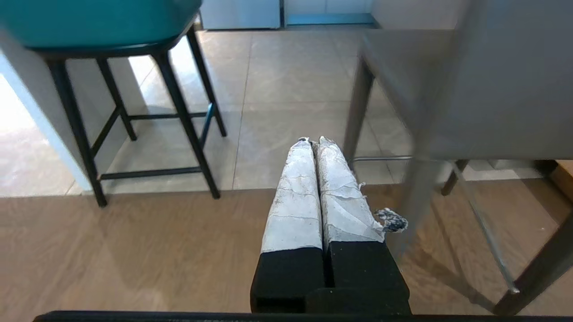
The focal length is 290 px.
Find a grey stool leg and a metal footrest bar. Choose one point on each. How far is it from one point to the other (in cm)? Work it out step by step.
Grey stool leg: pixel (365, 77), depth ≈ 70.3 cm
Metal footrest bar: pixel (194, 169), depth ≈ 93.5 cm
Difference across the image ≈ 53.9 cm
Depth difference = 93.5 - 70.3 = 23.2 cm
Straight-line distance = sqrt(difference across the image^2 + depth difference^2) = sqrt(53.9^2 + 23.2^2) = 58.7 cm
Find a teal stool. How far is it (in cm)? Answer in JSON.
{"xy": [70, 29], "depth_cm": 60.2}
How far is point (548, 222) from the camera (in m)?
0.940
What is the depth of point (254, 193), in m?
1.033
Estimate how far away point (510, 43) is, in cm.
28.6
